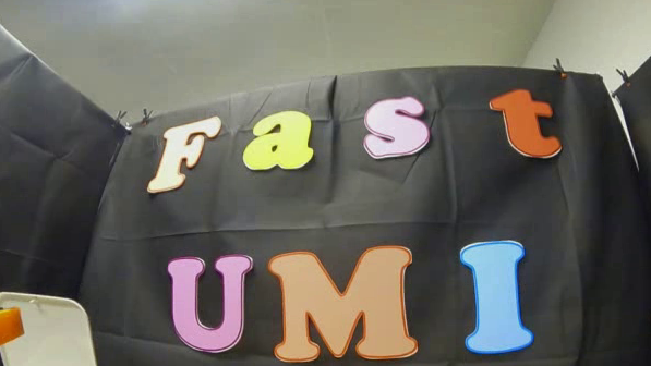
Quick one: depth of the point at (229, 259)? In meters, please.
From where the picture was taken, the point at (229, 259) is about 0.948 m away.
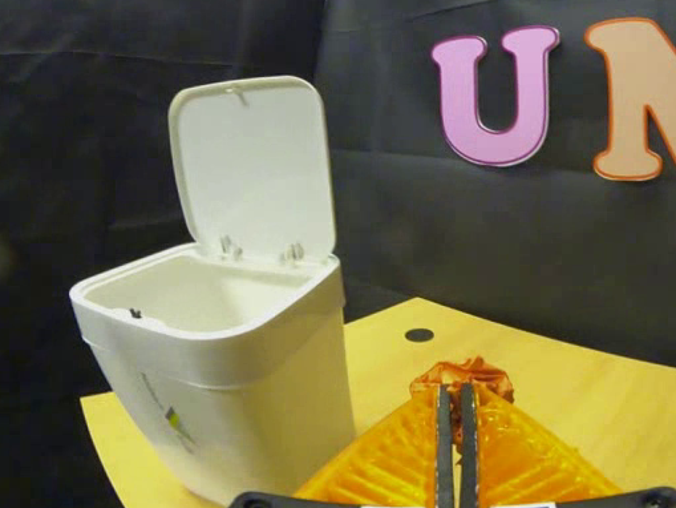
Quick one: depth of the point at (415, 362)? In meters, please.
From where the picture was taken, the point at (415, 362) is about 0.670 m away.
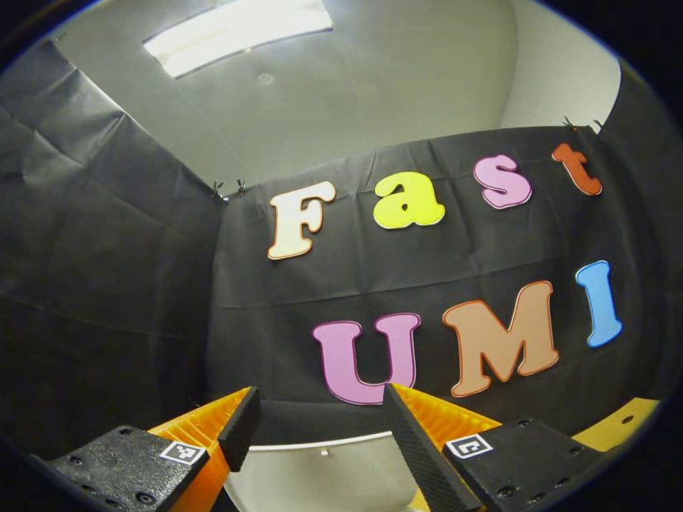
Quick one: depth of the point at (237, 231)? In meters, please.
From where the picture was taken, the point at (237, 231) is about 0.953 m away.
